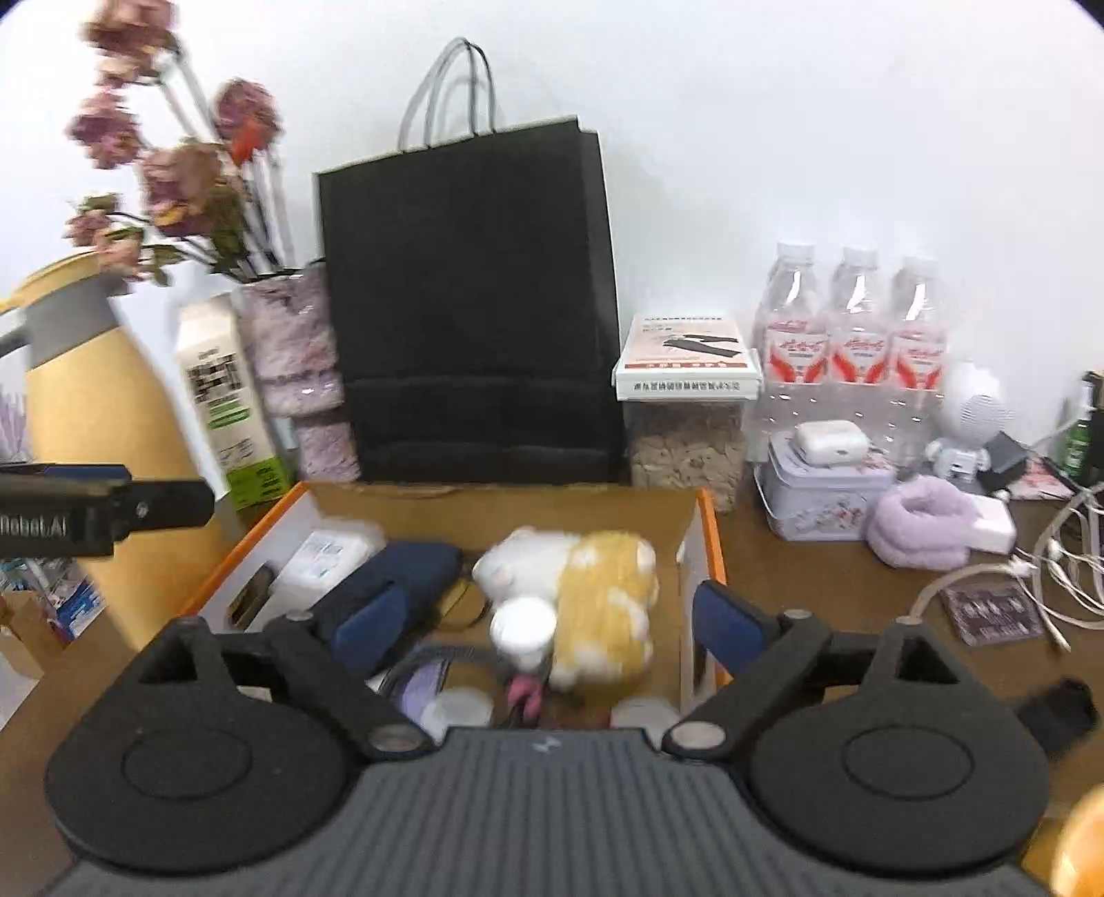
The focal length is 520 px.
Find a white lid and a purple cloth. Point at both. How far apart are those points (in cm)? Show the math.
White lid: pixel (523, 627), depth: about 29.5 cm
Purple cloth: pixel (922, 521), depth: about 31.1 cm
Difference in the image plane: about 29.9 cm
Depth difference = 31.1 - 29.5 = 1.6 cm
Distance = sqrt(difference in the image plane^2 + depth difference^2) = sqrt(29.9^2 + 1.6^2) = 29.9 cm
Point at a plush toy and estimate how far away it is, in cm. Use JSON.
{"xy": [607, 580], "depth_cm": 29.6}
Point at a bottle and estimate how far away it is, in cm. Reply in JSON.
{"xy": [856, 312], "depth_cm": 38.8}
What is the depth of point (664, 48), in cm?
33.1
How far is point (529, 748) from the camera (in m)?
0.054
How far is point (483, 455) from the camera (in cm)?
45.4
